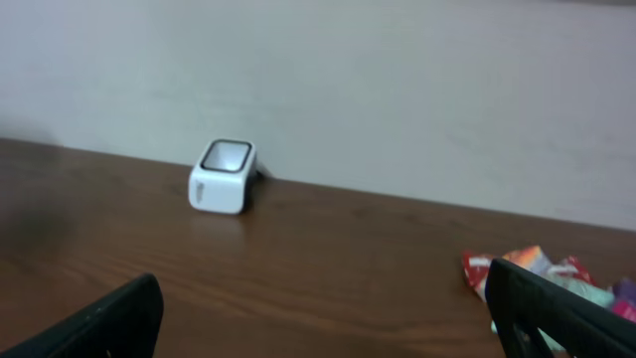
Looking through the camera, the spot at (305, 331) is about 32 cm away.
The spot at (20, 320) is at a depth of 31 cm.
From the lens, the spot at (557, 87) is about 51 cm away.
